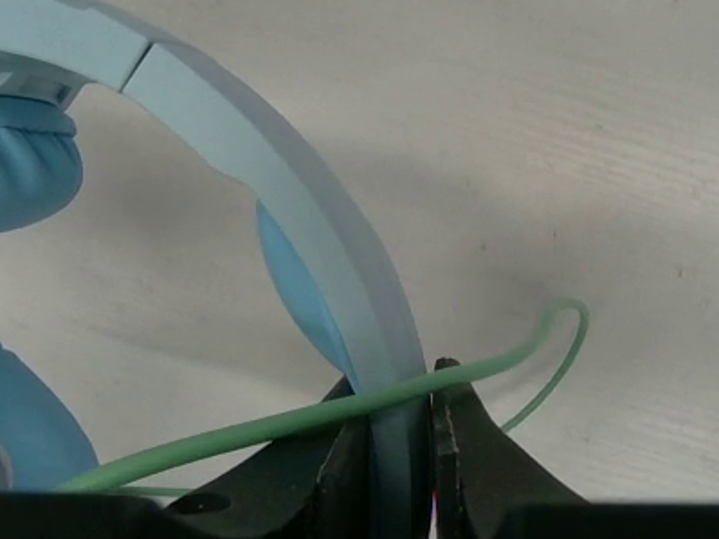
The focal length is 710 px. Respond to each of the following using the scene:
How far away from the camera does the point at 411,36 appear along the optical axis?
1.006 ft

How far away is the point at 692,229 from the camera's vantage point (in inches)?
10.84

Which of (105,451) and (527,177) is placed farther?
(105,451)

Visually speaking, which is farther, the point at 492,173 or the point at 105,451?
the point at 105,451

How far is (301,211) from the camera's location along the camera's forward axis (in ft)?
0.36

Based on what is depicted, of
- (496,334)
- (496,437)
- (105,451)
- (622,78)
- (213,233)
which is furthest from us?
(105,451)

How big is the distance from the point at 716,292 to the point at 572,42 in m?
0.12

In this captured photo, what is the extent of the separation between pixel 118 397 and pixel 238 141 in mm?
291

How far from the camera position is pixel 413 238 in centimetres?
31.4

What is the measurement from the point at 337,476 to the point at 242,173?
5.0 cm

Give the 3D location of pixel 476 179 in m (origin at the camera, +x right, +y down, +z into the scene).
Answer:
(0.051, -0.039, 0.303)

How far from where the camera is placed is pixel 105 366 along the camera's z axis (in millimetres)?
371

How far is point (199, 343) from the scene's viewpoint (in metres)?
0.35

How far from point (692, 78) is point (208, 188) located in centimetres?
21.9

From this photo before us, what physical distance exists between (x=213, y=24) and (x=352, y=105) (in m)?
0.08

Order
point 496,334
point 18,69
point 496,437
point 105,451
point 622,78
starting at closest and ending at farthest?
point 496,437, point 18,69, point 622,78, point 496,334, point 105,451

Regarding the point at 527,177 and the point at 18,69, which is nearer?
the point at 18,69

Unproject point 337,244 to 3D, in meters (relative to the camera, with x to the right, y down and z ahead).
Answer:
(-0.003, -0.004, 0.111)

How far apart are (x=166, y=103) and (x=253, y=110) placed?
13mm

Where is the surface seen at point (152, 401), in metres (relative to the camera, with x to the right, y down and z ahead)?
(-0.103, 0.066, 0.364)

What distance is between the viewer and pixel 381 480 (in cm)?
11.4

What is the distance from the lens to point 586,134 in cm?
28.6

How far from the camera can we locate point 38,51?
113 millimetres
